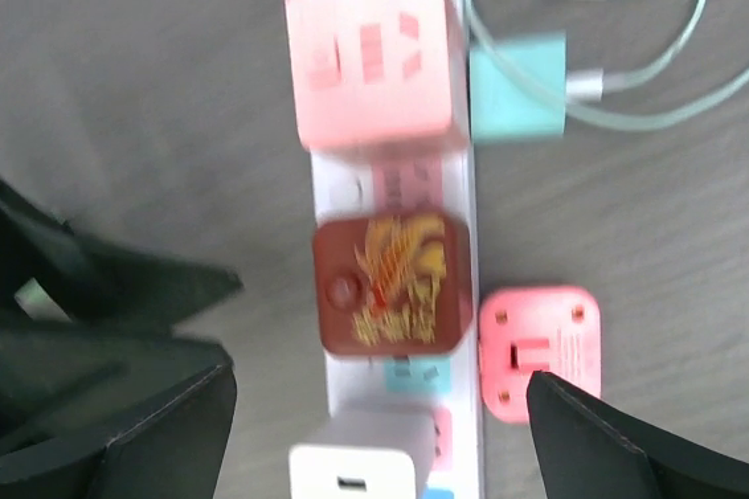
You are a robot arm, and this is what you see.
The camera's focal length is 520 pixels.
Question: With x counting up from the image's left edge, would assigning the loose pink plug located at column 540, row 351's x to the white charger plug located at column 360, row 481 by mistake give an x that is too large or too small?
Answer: too large

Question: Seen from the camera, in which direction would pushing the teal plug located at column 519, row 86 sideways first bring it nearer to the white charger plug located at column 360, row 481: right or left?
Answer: left

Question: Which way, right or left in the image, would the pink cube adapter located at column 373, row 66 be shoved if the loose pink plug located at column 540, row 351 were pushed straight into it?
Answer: left

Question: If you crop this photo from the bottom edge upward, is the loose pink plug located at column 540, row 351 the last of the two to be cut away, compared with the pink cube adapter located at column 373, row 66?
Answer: no

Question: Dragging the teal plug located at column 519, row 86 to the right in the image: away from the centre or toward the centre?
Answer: away from the centre

